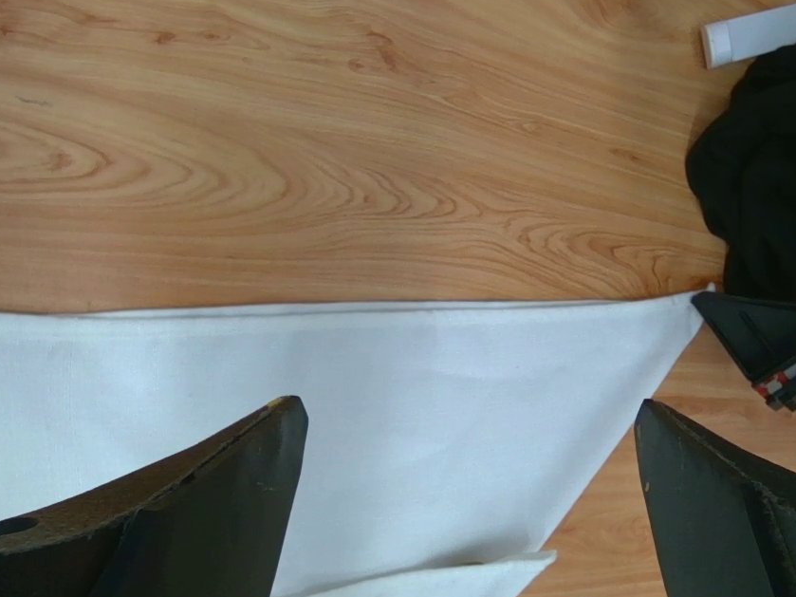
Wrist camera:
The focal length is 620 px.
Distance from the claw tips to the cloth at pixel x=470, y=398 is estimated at 24.8 centimeters.
